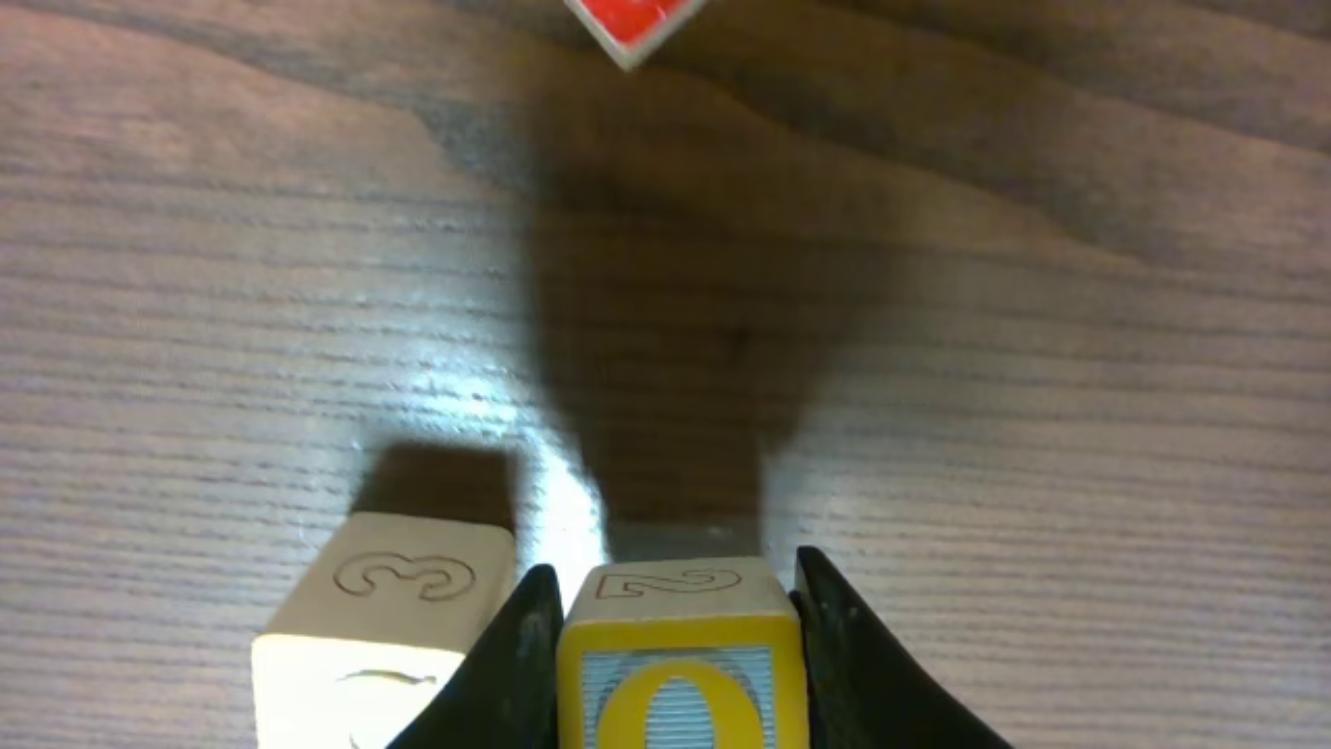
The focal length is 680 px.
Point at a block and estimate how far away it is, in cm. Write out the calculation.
Position in the image: (681, 648)
Opposite edges: (558, 653), (801, 653)
Span in the image = 801 - 558 = 243 px
Real span ≈ 2.8 cm
Depth = focal length × real span / span in the image = 680 × 2.8 / 243 = 7.8 cm
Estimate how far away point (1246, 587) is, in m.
0.125
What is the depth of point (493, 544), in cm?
11.2
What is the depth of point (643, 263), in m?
0.103
